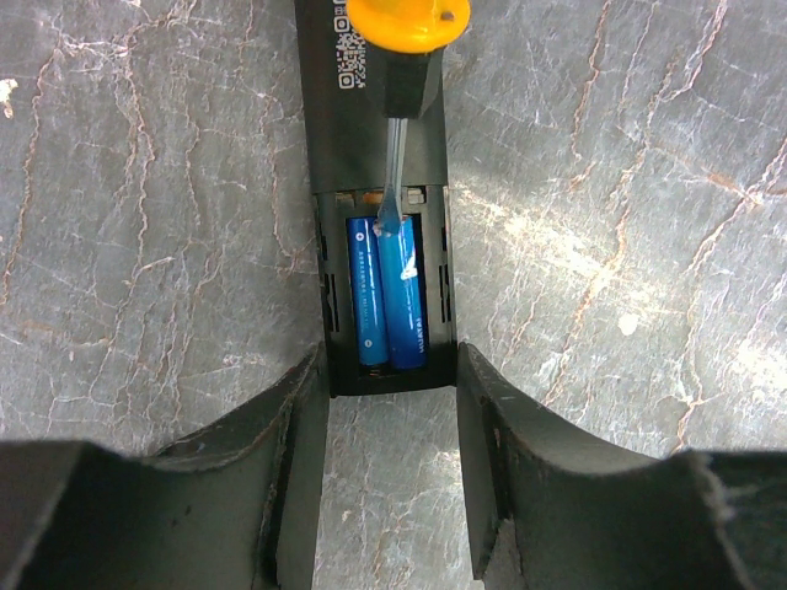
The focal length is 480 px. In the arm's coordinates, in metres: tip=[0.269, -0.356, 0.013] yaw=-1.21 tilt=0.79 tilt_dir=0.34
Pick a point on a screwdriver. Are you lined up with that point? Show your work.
Screwdriver: at (408, 33)
Where the gripper would land if lowered vertically: (393, 359)
Error right in the image: about 0.002 m
Error up in the image: about 0.064 m
Image right, in the arm's axes = (cos(yaw), sin(yaw)) = (cos(-1.21), sin(-1.21)) = (0.353, -0.936)
Image up, in the arm's axes = (-sin(yaw), cos(yaw)) = (0.936, 0.353)
Move = error right * image right + error up * image up = 0.002 * (0.353, -0.936) + 0.064 * (0.936, 0.353) = (0.061, 0.021) m
Target = tip + move = (0.269, -0.356) + (0.061, 0.021) = (0.330, -0.335) m
Length of the move = sqrt(0.061^2 + 0.021^2) = 0.065 m
Lined up (within 0.02 m)? 0.065 >= 0.02, so no
